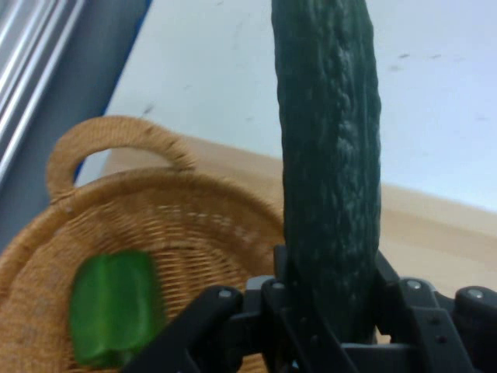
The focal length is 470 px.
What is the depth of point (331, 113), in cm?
13.7
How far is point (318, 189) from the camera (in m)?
0.14
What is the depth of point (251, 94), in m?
0.47
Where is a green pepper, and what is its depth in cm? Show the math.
Pixel: (112, 306)
Endpoints: (68, 317), (163, 302)
Apparent size = √((163 - 68)² + (317 - 302)²) = 96 px
Actual size ≈ 6.8 cm
Distance from the camera = focal length · actual size / apparent size = 470 · 6.8 / 96 = 33.3 cm
